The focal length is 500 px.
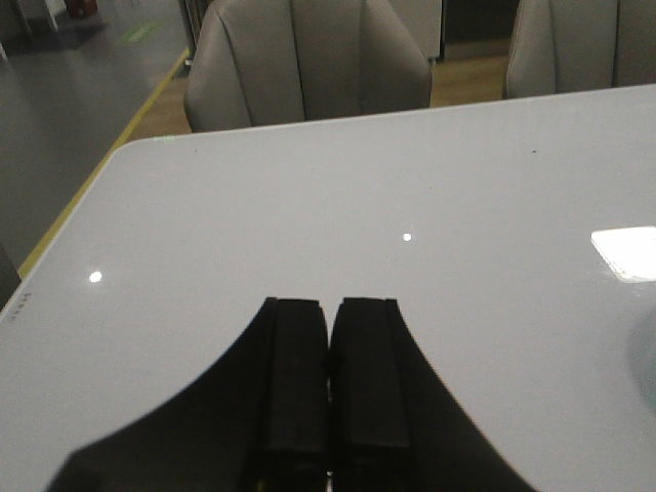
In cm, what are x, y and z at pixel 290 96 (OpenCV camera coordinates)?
(-8.3, -27.2, 108.4)

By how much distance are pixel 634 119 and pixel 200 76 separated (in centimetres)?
74.7

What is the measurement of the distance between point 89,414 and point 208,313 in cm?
12.9

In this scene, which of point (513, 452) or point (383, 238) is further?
point (383, 238)

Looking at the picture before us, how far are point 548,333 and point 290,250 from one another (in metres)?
0.271

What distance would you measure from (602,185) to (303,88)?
66.9 cm

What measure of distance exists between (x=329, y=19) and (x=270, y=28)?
12.2cm

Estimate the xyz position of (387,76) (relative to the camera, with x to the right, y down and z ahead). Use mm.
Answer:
(119, -296, 1017)

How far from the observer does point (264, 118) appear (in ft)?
3.521

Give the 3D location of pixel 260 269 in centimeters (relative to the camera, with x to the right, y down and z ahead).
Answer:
(-7.3, 4.9, 53.6)

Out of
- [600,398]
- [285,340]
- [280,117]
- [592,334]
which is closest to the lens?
[285,340]

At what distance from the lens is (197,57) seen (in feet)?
3.296

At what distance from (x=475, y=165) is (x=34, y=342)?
1.794ft

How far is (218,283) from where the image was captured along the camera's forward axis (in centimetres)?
52.4

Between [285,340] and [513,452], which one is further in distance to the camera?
[513,452]

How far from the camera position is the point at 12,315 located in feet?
1.692

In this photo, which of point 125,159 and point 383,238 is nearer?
point 383,238

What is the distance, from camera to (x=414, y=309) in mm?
462

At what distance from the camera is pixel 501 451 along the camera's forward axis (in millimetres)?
341

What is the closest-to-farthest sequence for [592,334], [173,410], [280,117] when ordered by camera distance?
[173,410]
[592,334]
[280,117]

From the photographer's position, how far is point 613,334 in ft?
1.356

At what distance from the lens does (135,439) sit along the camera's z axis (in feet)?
0.220

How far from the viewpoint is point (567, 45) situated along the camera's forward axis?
95.2cm
